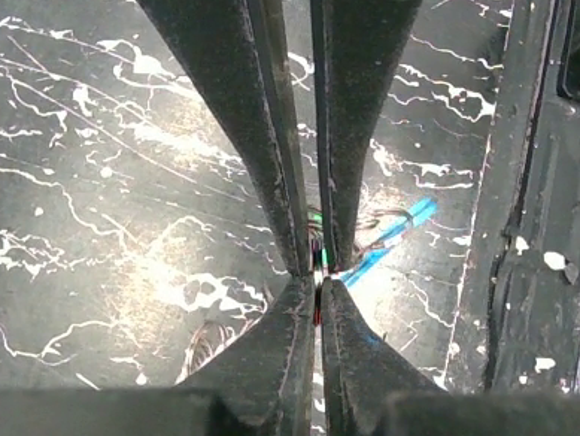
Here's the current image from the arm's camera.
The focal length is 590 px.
the surface at (x=252, y=214) depth estimate: 15.8 in
the surface at (x=205, y=115) depth estimate: 16.1 in
the surface at (x=49, y=105) depth estimate: 15.7 in
the surface at (x=300, y=23) depth estimate: 17.0 in
the surface at (x=373, y=223) depth estimate: 16.2 in
the surface at (x=237, y=217) depth estimate: 15.8 in
